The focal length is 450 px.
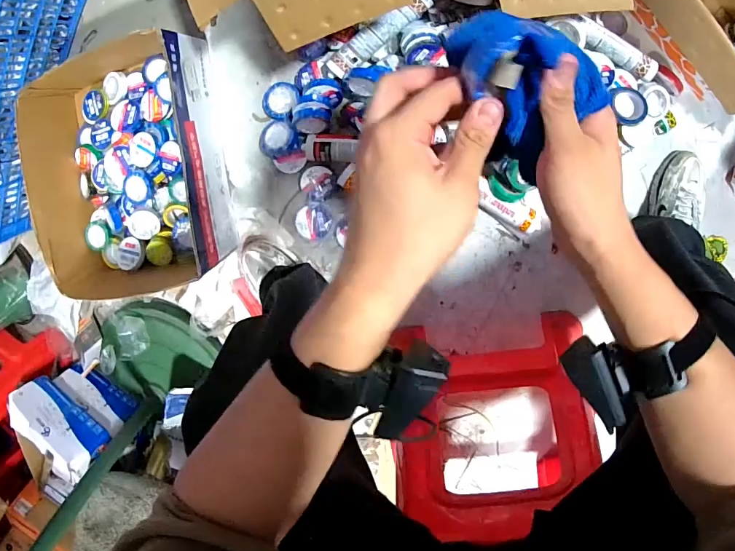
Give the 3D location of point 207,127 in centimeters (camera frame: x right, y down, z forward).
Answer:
(-29.6, -28.1, 77.0)

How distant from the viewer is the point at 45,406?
812 millimetres

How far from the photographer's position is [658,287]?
0.24m

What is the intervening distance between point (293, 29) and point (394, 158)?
443mm

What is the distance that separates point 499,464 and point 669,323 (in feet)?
2.94

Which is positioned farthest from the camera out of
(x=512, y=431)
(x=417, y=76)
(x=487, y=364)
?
(x=512, y=431)

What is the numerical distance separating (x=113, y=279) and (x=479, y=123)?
85.1 cm

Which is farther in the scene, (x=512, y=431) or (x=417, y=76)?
(x=512, y=431)

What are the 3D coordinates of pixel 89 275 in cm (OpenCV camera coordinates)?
(-58.8, -1.4, 82.2)

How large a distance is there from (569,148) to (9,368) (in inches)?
51.53

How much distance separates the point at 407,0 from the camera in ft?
1.73

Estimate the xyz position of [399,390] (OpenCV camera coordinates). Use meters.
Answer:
(0.020, 0.070, 0.269)

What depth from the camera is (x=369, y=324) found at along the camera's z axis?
9.66 inches

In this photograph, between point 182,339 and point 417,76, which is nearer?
point 417,76

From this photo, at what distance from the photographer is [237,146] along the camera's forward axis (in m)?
0.81

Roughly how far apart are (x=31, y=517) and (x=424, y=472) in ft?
3.80

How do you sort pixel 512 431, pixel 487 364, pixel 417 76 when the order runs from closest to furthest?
pixel 417 76, pixel 487 364, pixel 512 431

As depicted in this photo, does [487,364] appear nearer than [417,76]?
No

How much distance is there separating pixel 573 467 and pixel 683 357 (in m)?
0.39

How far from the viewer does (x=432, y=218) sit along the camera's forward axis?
0.23 metres

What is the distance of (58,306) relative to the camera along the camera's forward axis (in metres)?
0.94

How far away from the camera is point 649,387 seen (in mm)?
249

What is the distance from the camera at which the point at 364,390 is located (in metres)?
0.27
